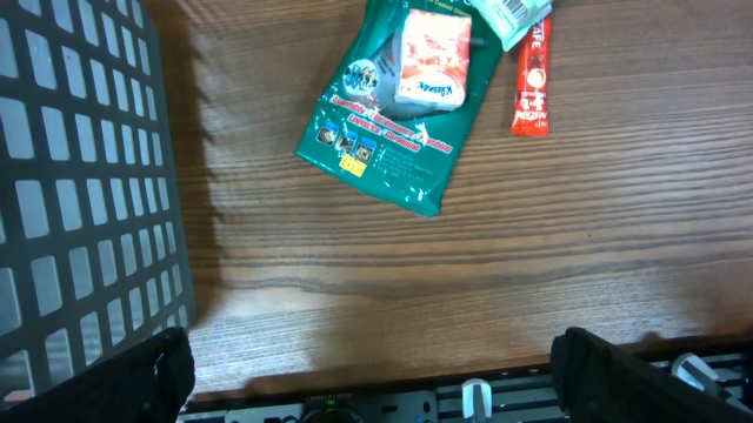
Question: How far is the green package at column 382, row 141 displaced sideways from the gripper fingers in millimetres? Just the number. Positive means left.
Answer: -5

